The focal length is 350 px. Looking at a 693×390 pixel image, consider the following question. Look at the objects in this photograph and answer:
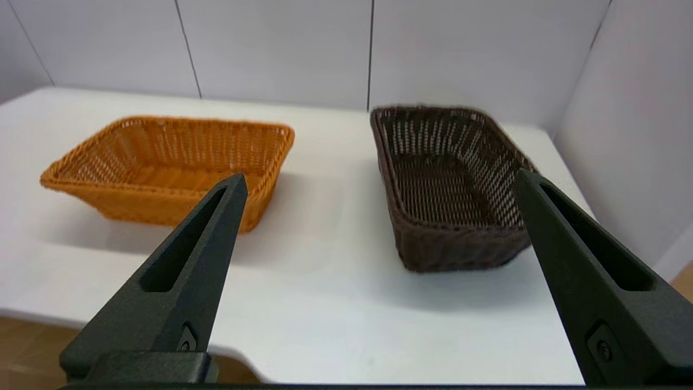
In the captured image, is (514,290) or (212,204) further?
(514,290)

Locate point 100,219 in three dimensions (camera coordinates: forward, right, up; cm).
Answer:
(48.9, -34.8, -3.2)

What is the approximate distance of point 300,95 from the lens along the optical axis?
75.8 centimetres

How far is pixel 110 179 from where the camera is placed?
0.522 metres

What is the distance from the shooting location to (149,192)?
15.94 inches

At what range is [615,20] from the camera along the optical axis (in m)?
0.541

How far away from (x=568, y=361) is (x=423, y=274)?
0.516 feet

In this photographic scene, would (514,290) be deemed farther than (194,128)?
No

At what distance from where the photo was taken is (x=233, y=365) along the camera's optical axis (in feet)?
1.071

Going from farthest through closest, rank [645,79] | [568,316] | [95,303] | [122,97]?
[122,97] → [645,79] → [95,303] → [568,316]

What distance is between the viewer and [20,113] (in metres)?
0.776

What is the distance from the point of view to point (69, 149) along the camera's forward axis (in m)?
0.646

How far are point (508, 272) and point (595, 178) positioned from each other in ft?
0.936

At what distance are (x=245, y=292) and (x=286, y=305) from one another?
5.1 centimetres

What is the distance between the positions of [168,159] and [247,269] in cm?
28.0

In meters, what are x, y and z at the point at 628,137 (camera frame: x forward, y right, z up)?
(0.490, 0.398, 0.084)

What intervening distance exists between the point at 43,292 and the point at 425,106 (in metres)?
0.549

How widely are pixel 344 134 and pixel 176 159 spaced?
30.1cm

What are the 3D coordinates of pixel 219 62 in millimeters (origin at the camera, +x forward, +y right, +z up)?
(741, -272, 286)

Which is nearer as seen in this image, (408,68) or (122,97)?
(408,68)

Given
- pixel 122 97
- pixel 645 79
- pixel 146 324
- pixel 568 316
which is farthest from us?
pixel 122 97

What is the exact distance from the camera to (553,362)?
32.5 centimetres

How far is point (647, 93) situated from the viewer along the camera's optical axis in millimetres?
461
